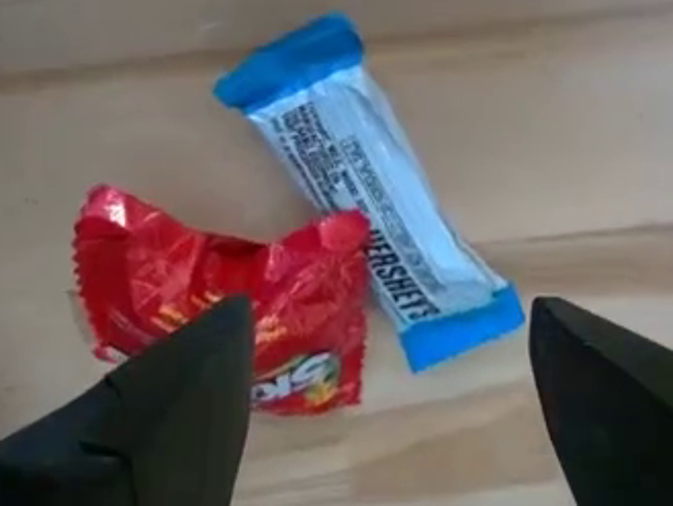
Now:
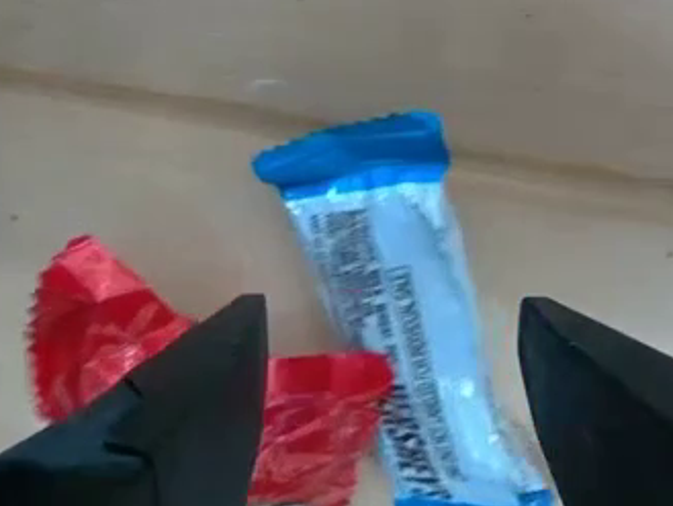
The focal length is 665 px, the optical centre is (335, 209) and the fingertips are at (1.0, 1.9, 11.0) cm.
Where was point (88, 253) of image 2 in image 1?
[107, 196]
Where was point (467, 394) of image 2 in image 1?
[429, 222]
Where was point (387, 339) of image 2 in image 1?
[356, 195]
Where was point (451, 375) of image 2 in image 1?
[411, 211]
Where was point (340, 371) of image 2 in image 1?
[326, 234]
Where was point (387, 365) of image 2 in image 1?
[362, 216]
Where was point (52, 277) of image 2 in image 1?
[84, 225]
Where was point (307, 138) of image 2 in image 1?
[250, 59]
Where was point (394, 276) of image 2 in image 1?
[346, 145]
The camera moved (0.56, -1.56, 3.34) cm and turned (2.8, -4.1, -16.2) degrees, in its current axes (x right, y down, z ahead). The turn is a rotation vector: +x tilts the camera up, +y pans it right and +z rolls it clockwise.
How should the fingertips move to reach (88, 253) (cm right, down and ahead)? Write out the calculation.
Match in image 1: (107, 196)
Lens distortion: small
With the camera's turn undone = (107, 196) rotated by (-2.8, 4.1, 16.2) degrees = (167, 173)
Disparity in y = 173 − 253 = -80 px
Pixels from centre = 173 − 209 = -36 px
Depth = (focal length × move down − pixels from centre × move ahead) / disparity = (665 × (-1.56) − (-36) × 3.34) / (-80) = (-1037.4 − (-120.24)) / (-80) = -917.16 / (-80) = 11.5 cm
Right of the camera = (x − centre x) × depth / focal length = (88 − 335) × 11.5 / 665 = -4.3 cm
Down from the camera = (y − centre y) × depth / focal length = (253 − 209) × 11.5 / 665 = 0.8 cm
Offset = (right, down, depth) − fingertips = (-4.3, 0.8, 11.5) − (1.0, 1.9, 11.0) = (-5.3, -1.1, 0.5) cm
Would closing now pinch that exact spot? no
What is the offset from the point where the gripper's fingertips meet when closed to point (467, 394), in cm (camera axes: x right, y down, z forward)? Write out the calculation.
Match in image 1: (429, 222)
Lens distortion: small
With the camera's turn undone = (429, 222) rotated by (-2.8, 4.1, 16.2) degrees = (466, 287)
Disparity in y = 287 − 394 = -107 px
Pixels from centre = 287 − 209 = 78 px
Depth = (focal length × move down − pixels from centre × move ahead) / disparity = (665 × (-1.56) − 78 × 3.34) / (-107) = (-1037.4 − 260.52) / (-107) = -1297.92 / (-107) = 12.1 cm
Right of the camera = (x − centre x) × depth / focal length = (467 − 335) × 12.1 / 665 = 2.4 cm
Down from the camera = (y − centre y) × depth / focal length = (394 − 209) × 12.1 / 665 = 3.4 cm
Offset = (right, down, depth) − fingertips = (2.4, 3.4, 12.1) − (1.0, 1.9, 11.0) = (1.4, 1.5, 1.1) cm
Would closing now pinch that exact spot? maybe
